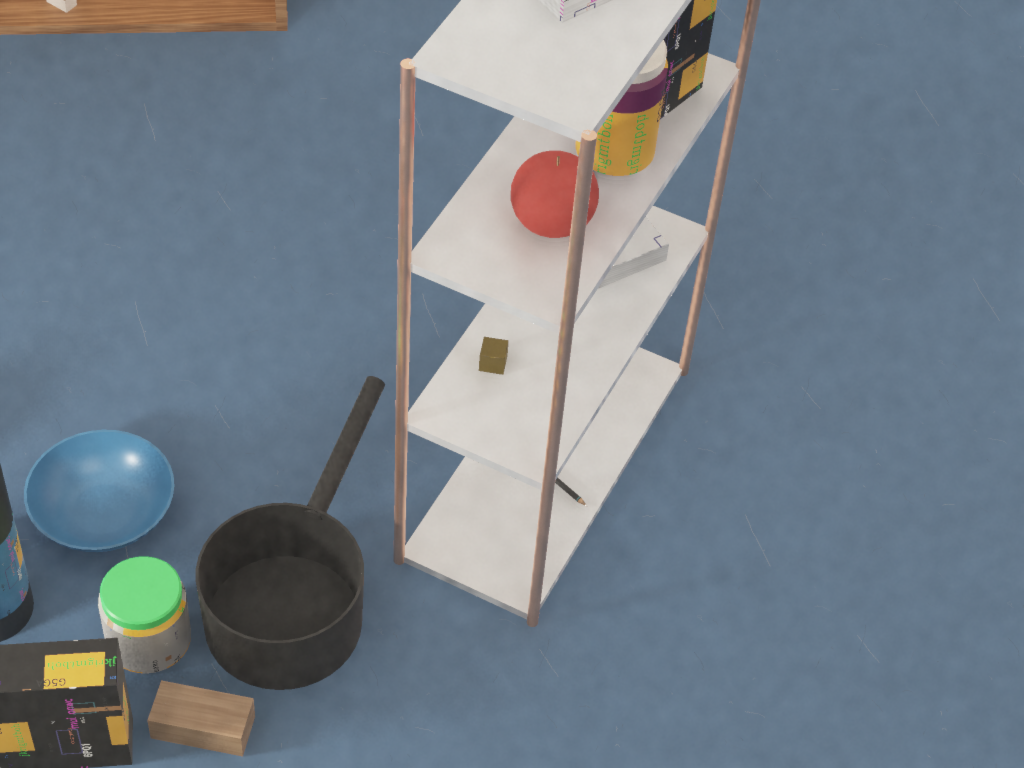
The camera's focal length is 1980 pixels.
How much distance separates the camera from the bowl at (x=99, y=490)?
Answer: 2.17 metres
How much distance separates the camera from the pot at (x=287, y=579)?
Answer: 2.11 metres
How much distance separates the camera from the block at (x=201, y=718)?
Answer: 1.96 metres
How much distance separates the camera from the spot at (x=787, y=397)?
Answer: 2.31 metres
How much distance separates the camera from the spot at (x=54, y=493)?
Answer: 2.15 metres
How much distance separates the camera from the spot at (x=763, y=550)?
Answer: 2.17 metres
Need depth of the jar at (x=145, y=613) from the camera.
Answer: 1.97 metres
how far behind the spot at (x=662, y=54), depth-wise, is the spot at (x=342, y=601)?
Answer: 0.33 metres
